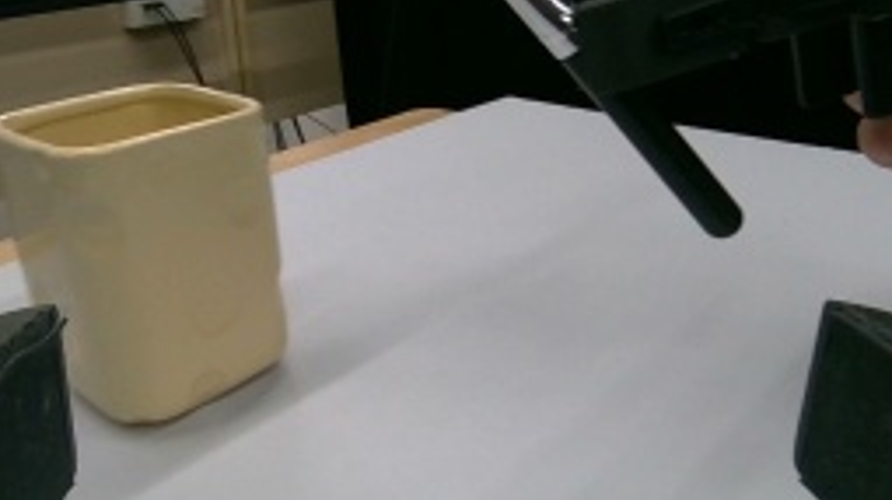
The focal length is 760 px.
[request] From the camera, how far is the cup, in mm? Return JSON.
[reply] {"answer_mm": 237}
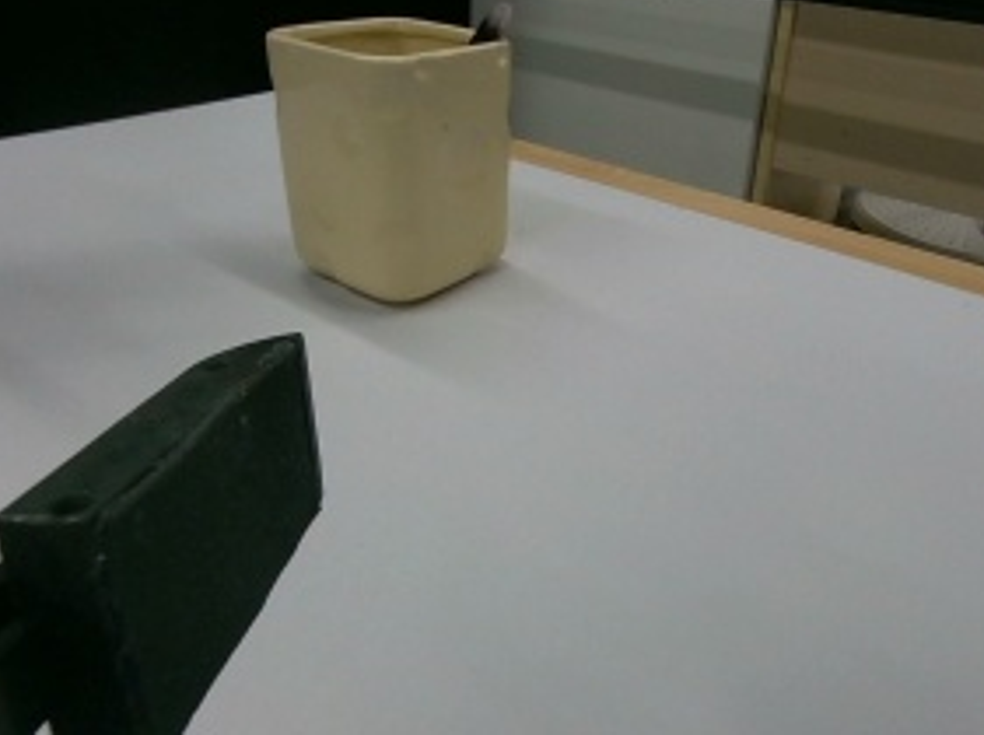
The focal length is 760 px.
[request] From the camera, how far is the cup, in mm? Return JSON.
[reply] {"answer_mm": 288}
